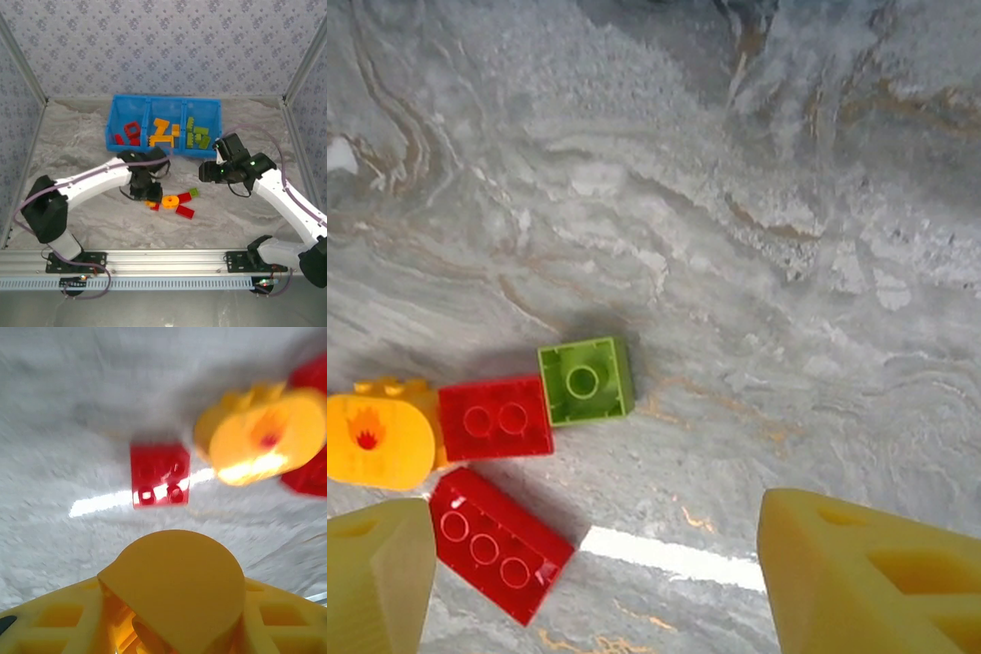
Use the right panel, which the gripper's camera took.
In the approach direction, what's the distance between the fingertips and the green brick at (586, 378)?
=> 13.3 cm
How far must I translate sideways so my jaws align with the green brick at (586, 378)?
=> left 0.1 cm
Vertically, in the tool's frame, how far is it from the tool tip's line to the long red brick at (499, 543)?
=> down 12.4 cm
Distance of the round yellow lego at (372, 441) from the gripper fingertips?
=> 18.3 cm
